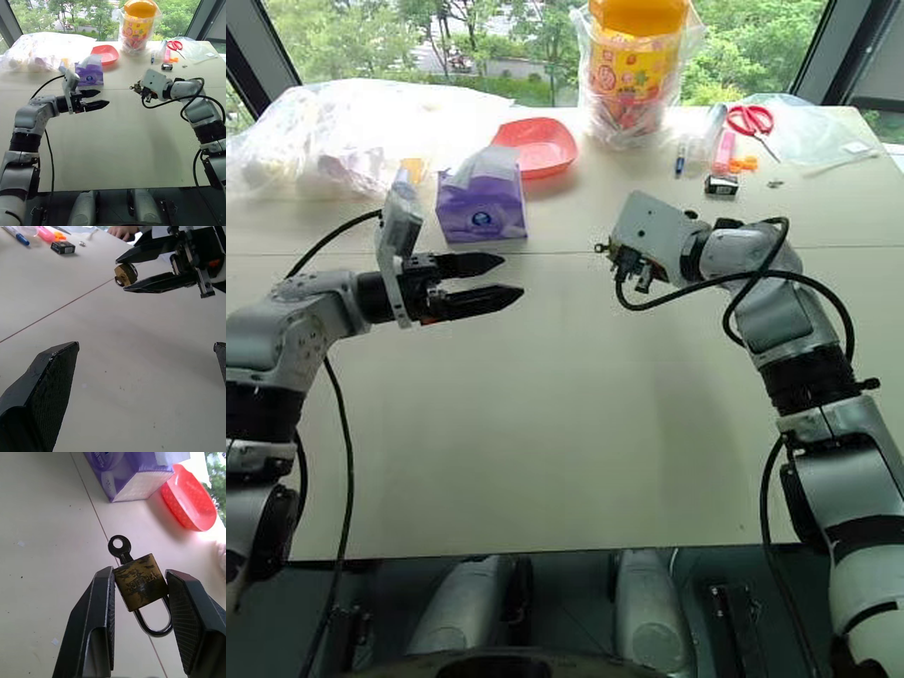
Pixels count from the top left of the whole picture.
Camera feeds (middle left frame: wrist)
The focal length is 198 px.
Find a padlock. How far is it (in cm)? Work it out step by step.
Location: (125, 273)
Endpoints: (115, 275), (138, 274)
Span in the image = √((138 - 115)² + (275 - 274)²) = 23 px
Real span ≈ 2.6 cm
Depth = focal length · real span / span in the image = 198 · 2.6 / 23 = 22.4 cm
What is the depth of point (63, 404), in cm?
8.0
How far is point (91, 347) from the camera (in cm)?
25.9
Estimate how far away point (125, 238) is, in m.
0.79
